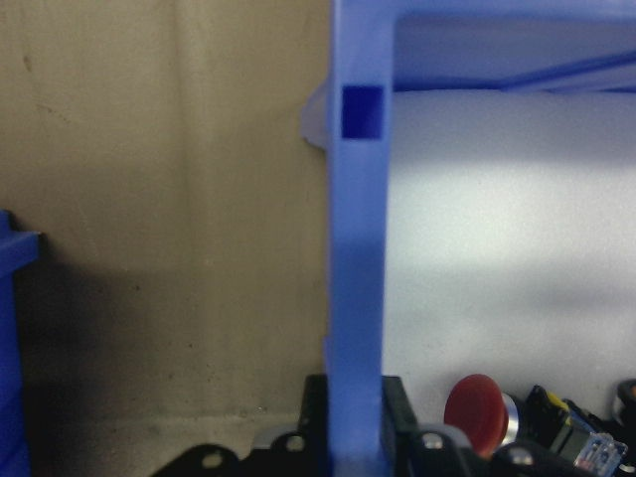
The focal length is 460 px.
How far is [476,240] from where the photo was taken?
214 mm

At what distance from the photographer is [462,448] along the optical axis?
11.5cm

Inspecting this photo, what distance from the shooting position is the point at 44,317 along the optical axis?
0.231 m

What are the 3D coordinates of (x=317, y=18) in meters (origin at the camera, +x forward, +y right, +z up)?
(0.208, -0.002, 0.099)

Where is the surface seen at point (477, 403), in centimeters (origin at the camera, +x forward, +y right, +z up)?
(20.9, 7.1, -7.6)

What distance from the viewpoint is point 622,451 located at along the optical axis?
207 millimetres

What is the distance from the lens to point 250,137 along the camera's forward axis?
0.218 metres

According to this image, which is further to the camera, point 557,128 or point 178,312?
point 178,312

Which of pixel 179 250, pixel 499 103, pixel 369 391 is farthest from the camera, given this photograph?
pixel 179 250

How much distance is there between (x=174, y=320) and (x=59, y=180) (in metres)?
0.087

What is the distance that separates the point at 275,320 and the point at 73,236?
107 mm

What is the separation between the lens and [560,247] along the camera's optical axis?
0.713ft

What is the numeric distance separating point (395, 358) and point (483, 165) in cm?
10.0

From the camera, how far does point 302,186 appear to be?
22.5cm

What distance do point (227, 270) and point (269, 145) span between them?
0.217ft

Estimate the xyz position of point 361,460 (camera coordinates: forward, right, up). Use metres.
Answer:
(0.112, 0.010, -0.055)

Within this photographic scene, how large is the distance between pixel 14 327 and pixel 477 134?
0.239m

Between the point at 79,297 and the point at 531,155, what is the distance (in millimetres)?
226

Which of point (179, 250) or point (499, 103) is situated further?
point (179, 250)

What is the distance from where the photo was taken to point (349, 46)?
0.297 ft

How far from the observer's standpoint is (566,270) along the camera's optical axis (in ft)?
0.723

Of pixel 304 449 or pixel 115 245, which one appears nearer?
pixel 304 449

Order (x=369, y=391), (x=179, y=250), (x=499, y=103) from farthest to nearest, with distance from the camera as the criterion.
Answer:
(x=179, y=250)
(x=499, y=103)
(x=369, y=391)
